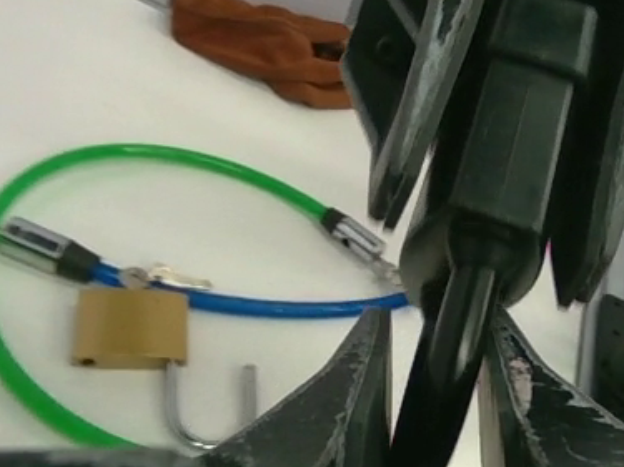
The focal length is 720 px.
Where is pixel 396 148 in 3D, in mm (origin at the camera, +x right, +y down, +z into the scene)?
(14, -14, 117)

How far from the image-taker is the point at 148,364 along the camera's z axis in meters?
0.476

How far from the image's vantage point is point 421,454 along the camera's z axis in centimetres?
11.2

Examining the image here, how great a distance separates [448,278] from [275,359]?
0.405m

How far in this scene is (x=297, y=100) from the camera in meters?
0.730

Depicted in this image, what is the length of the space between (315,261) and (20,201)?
0.213 meters

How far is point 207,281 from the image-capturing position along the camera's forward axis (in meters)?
0.538

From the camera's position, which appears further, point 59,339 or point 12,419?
point 59,339

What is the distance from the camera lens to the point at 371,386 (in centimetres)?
11.0

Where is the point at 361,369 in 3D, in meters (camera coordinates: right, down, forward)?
(0.008, 0.021, 0.109)

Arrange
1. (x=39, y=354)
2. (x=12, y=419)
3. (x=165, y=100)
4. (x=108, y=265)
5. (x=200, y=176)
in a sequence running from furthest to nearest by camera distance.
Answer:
1. (x=165, y=100)
2. (x=200, y=176)
3. (x=108, y=265)
4. (x=39, y=354)
5. (x=12, y=419)

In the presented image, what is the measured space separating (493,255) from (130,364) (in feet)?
1.306

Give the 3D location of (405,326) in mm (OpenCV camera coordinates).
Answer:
(74, 73, 557)

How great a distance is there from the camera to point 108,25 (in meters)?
0.736

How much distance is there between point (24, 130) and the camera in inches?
23.75

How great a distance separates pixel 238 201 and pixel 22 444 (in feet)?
0.819

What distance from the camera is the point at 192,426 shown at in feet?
1.494

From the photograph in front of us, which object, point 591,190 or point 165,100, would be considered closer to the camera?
point 591,190

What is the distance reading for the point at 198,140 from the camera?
651mm

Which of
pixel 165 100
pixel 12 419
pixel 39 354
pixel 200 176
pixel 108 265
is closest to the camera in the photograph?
pixel 12 419

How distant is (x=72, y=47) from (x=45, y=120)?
11.1cm

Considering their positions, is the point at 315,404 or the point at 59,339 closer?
the point at 315,404

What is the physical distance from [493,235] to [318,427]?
4.1 cm
